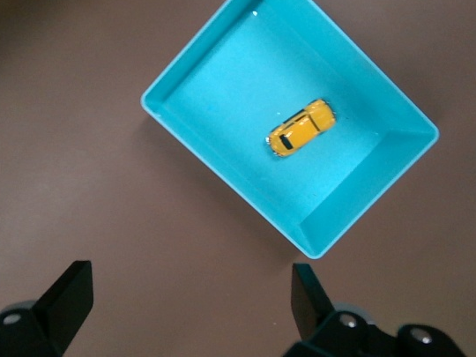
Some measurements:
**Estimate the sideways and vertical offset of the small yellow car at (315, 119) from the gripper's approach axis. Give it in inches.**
6.3 in right; 2.4 in up.

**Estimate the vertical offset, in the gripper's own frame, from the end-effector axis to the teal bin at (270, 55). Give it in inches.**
6.3 in up.

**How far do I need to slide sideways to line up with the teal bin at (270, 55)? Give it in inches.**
3.8 in right.

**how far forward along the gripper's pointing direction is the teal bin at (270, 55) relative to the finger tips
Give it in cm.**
38.8 cm.

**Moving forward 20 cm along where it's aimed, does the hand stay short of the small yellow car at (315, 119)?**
Yes.

